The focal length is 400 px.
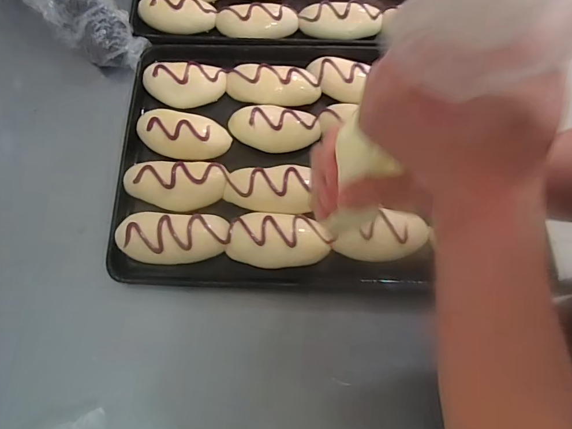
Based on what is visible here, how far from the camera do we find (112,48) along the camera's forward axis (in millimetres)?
621

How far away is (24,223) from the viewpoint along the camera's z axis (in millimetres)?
628

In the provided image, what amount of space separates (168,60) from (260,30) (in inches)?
6.57

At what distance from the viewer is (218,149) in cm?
59.7

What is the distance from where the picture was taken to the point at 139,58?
639 millimetres

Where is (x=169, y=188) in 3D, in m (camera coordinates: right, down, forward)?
(-0.166, -0.039, 0.552)

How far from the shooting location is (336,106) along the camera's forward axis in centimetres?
63.7

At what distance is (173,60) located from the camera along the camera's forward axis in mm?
654

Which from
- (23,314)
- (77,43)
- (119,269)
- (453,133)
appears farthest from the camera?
(77,43)

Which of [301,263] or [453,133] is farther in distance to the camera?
[301,263]

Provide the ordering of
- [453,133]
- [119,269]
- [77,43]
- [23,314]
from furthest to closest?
[77,43]
[23,314]
[119,269]
[453,133]

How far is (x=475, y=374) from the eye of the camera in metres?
0.237

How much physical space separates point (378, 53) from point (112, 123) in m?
0.473

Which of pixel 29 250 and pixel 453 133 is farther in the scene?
pixel 29 250

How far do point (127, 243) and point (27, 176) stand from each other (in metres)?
0.272

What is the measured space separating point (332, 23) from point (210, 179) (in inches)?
14.01

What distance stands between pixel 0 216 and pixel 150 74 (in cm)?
33.5

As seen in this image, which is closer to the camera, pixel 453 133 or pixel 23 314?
pixel 453 133

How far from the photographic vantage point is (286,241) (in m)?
0.538

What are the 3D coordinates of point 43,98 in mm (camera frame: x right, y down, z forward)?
(-428, -205, 657)

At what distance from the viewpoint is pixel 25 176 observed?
639 mm

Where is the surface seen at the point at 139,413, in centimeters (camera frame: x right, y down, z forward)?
(-18.1, 24.0, 49.6)

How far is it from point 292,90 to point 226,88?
10.9 cm
